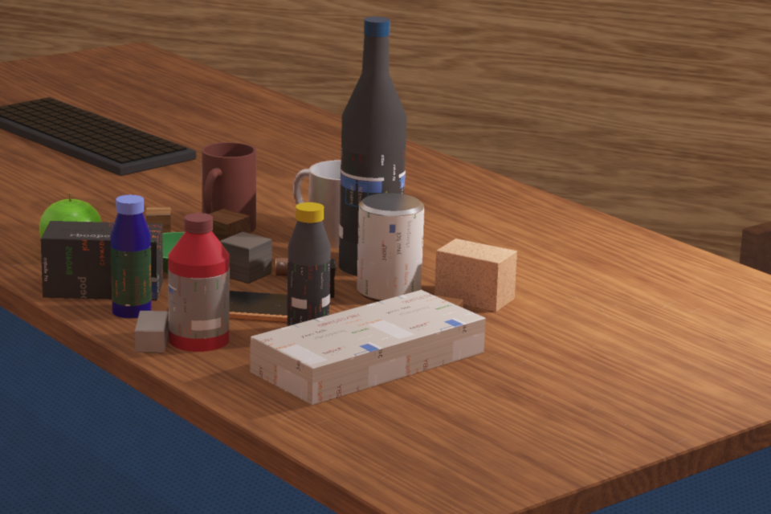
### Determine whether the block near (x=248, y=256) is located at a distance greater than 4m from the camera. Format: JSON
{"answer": false}

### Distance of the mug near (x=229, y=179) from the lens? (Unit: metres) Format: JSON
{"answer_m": 2.4}

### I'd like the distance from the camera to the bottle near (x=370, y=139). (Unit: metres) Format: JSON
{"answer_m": 2.3}

